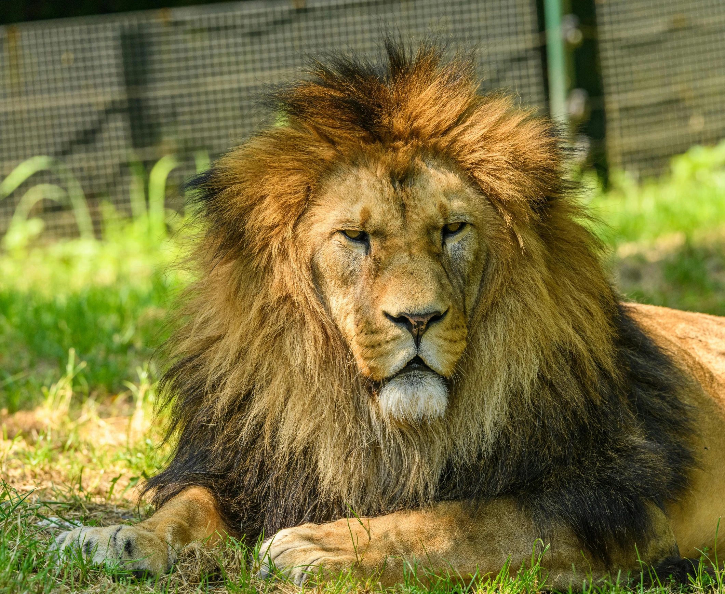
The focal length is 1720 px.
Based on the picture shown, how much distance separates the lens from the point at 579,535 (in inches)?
189

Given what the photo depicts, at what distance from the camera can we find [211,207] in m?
5.30

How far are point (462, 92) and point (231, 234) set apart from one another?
2.76 ft

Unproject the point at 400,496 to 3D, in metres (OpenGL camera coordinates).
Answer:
(0.11, -0.58, -5.01)

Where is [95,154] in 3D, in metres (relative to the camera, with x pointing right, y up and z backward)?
(-2.51, 1.33, -16.14)

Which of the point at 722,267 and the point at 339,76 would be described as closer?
the point at 339,76

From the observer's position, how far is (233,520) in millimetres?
5250

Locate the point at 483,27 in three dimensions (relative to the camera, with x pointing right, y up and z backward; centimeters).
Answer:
(112, 250, -1593)

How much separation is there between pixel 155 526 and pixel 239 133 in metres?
11.5

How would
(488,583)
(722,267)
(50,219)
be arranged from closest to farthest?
(488,583), (722,267), (50,219)

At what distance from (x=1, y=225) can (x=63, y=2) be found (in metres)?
2.64

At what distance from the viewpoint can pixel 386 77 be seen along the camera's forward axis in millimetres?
5277

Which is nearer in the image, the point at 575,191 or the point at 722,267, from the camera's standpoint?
the point at 575,191

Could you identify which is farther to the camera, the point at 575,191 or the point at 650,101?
the point at 650,101

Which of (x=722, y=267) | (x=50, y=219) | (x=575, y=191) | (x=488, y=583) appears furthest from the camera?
(x=50, y=219)

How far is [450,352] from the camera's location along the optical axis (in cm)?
469

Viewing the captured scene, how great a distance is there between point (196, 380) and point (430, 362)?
1.10 m

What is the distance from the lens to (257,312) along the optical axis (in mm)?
5129

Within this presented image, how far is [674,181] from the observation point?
1664cm

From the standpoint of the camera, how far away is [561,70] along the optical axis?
15.1 meters

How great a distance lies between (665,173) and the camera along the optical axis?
17.1 m

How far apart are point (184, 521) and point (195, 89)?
11594 millimetres

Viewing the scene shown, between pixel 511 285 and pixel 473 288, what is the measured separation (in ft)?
0.48
